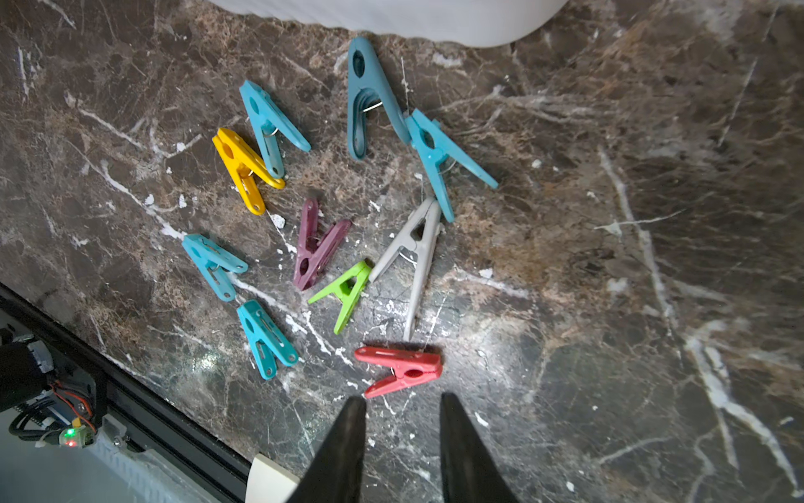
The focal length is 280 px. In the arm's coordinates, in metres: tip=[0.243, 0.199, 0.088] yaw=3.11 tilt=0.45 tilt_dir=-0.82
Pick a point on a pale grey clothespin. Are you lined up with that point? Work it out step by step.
Pale grey clothespin: at (423, 257)
Going straight down, the gripper lands at: (444, 320)
Offset right in the image ≈ -0.010 m
Offset up in the image ≈ 0.038 m
Image right, in the arm's axes = (cos(yaw), sin(yaw)) = (cos(3.11), sin(3.11)) = (-1.000, 0.032)
Image up, in the arm's axes = (-sin(yaw), cos(yaw)) = (-0.032, -1.000)
Move = offset right * image right + offset up * image up = -0.010 * (-1.000, 0.032) + 0.038 * (-0.032, -1.000) = (0.009, -0.038) m
New position = tip + move = (0.243, 0.199) + (0.009, -0.038) = (0.252, 0.161) m
Length of the move = sqrt(0.009^2 + (-0.038)^2) = 0.039 m
Lined up (within 0.02 m)? 0.039 >= 0.02, so no
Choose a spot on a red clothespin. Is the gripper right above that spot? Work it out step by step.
Red clothespin: at (402, 368)
Going straight down, the gripper lands at: (444, 320)
Offset right in the image ≈ -0.023 m
Offset up in the image ≈ -0.027 m
Image right, in the arm's axes = (cos(yaw), sin(yaw)) = (cos(3.11), sin(3.11)) = (-1.000, 0.032)
Image up, in the arm's axes = (-sin(yaw), cos(yaw)) = (-0.032, -1.000)
Move = offset right * image right + offset up * image up = -0.023 * (-1.000, 0.032) + (-0.027) * (-0.032, -1.000) = (0.024, 0.026) m
New position = tip + move = (0.243, 0.199) + (0.024, 0.026) = (0.267, 0.225) m
Length of the move = sqrt(0.024^2 + 0.026^2) = 0.035 m
Lined up (within 0.02 m)? 0.035 >= 0.02, so no
